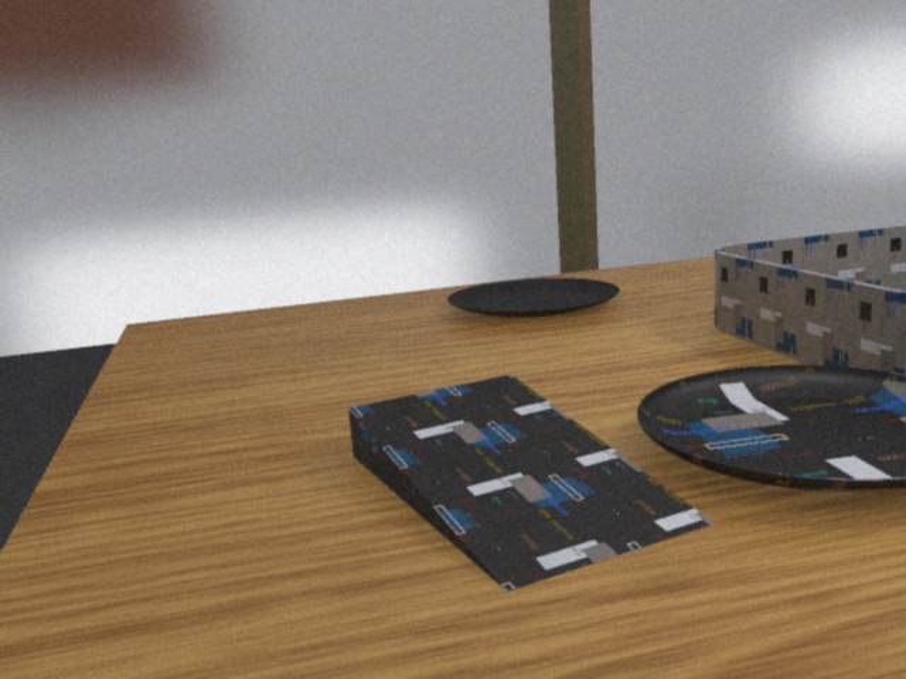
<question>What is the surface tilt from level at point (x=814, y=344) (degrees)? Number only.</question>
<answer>90</answer>
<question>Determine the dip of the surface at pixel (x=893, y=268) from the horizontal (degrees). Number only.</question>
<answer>90</answer>
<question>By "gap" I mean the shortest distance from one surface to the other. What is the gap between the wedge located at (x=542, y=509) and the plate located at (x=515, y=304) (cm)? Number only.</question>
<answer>29</answer>
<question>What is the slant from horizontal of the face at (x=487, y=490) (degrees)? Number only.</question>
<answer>9</answer>
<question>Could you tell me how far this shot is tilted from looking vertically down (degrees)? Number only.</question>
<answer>77</answer>
